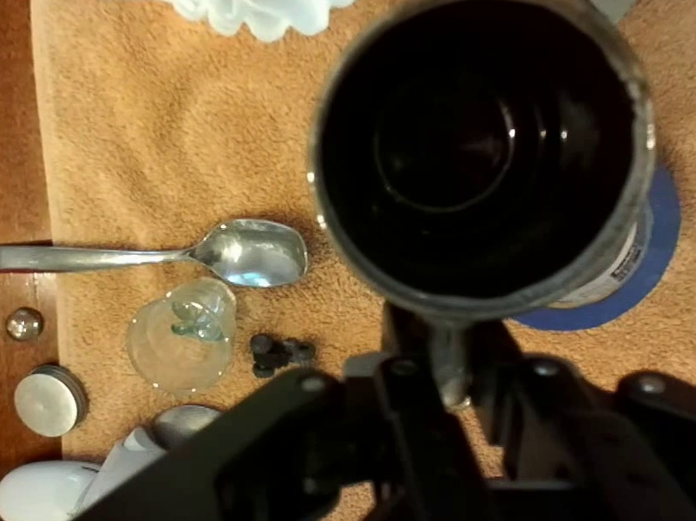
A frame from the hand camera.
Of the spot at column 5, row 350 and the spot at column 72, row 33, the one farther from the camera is the spot at column 5, row 350.
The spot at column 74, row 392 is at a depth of 36.7 centimeters.
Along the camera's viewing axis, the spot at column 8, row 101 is 33.6 centimeters out.
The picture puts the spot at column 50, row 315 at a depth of 36.6 centimeters.
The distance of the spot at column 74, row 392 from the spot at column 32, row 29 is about 20.4 centimeters.
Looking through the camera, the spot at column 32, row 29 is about 32.7 centimeters away.
